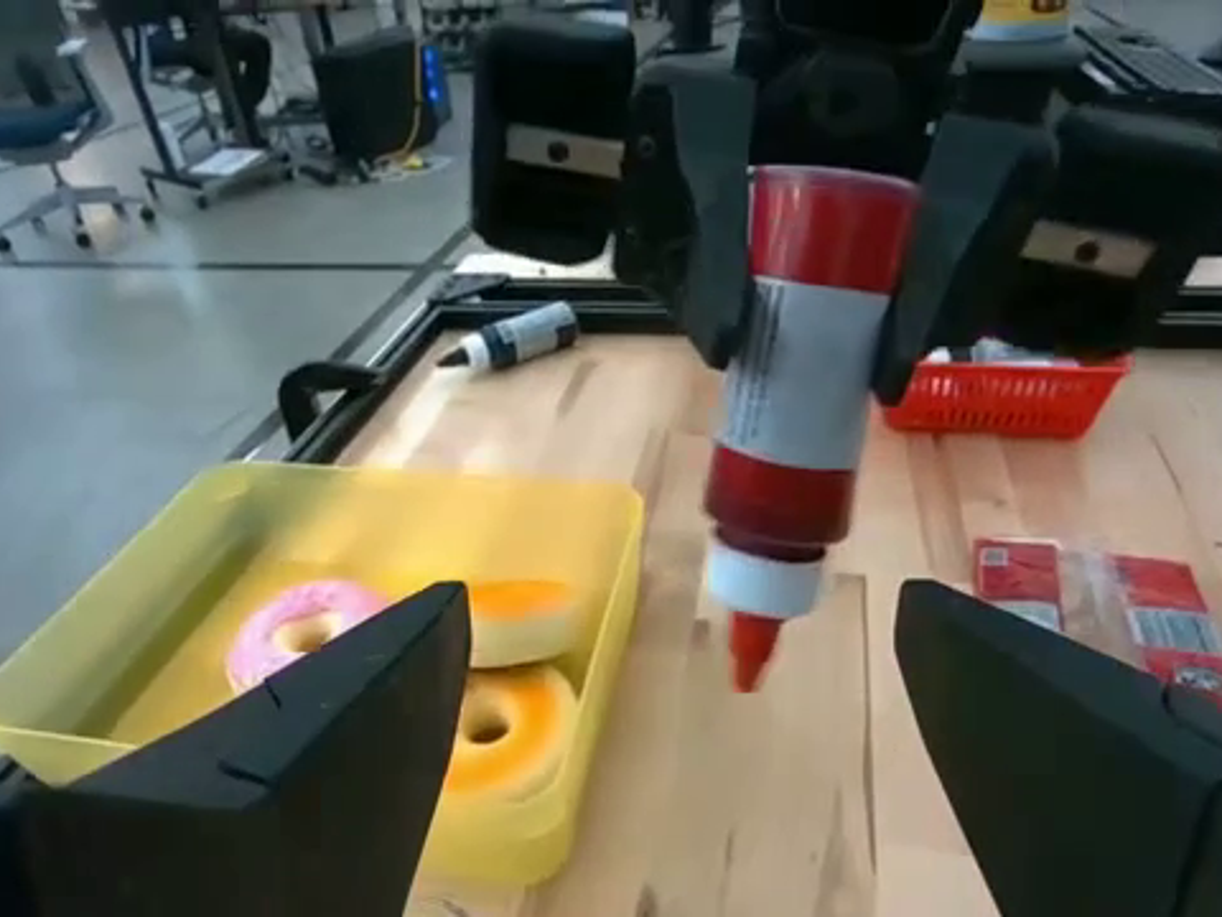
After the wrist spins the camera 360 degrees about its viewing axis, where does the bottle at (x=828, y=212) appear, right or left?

Right

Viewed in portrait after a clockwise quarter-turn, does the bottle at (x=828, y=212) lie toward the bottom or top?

Bottom

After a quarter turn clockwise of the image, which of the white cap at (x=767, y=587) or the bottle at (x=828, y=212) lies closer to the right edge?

The bottle

